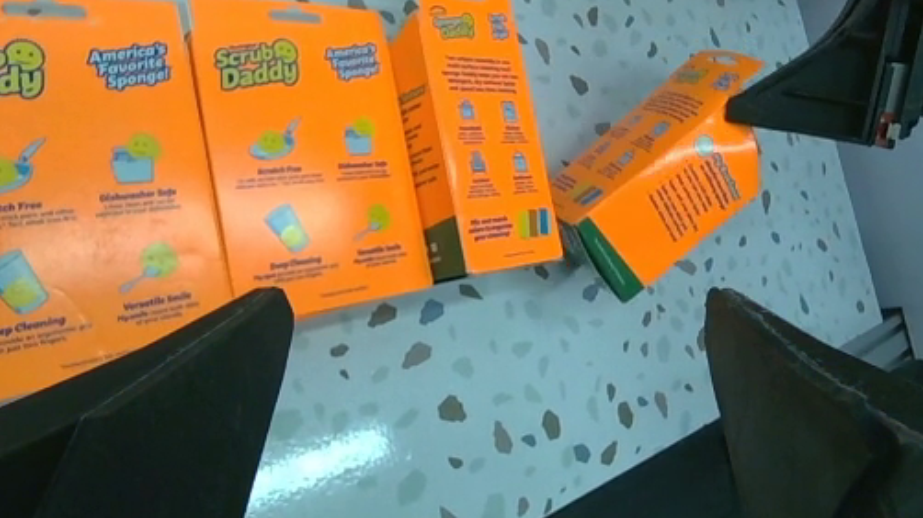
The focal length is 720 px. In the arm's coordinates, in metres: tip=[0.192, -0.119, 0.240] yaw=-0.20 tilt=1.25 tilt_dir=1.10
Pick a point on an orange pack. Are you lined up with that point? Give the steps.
Orange pack: at (672, 169)
Where the gripper would land if lowered vertically: (169, 357)
Error right in the picture ≈ 0.238 m
Error up in the picture ≈ 0.117 m
Picture right, in the arm's axes = (cos(yaw), sin(yaw)) = (cos(-0.20), sin(-0.20)) = (0.980, -0.199)
Picture up, in the arm's axes = (-sin(yaw), cos(yaw)) = (0.199, 0.980)
Move = error right × picture right + error up × picture up = 0.238 × (0.980, -0.199) + 0.117 × (0.199, 0.980) = (0.257, 0.067) m
Goal = tip + move = (0.192, -0.119) + (0.257, 0.067) = (0.449, -0.052) m
Distance to move = √(0.257² + 0.067²) = 0.266 m
Lined up (within 0.02 m)? 0.266 ≥ 0.02, so no
